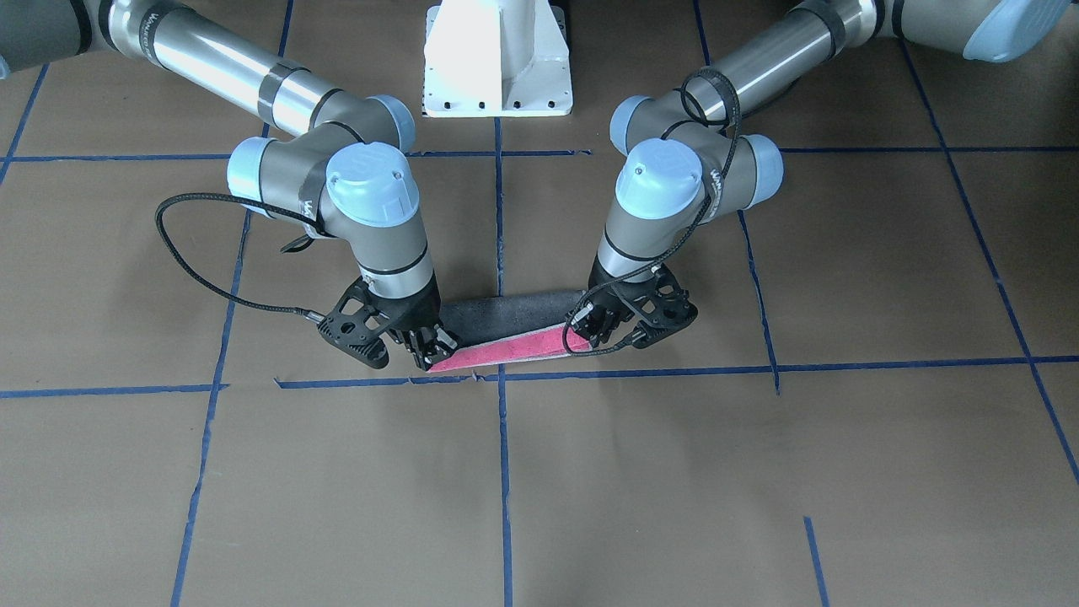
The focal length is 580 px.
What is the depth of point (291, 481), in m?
0.765
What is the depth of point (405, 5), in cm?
112.9
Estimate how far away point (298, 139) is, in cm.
58.7
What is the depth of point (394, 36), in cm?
109.4
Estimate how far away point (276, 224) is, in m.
0.921
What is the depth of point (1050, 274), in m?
0.951
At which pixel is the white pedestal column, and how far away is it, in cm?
(482, 58), 100.5 cm
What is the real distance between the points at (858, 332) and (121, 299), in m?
1.103
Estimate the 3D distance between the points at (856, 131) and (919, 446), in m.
0.572
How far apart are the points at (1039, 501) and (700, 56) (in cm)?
89.4
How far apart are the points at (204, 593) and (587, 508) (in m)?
0.482
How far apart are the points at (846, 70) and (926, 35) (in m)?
0.434
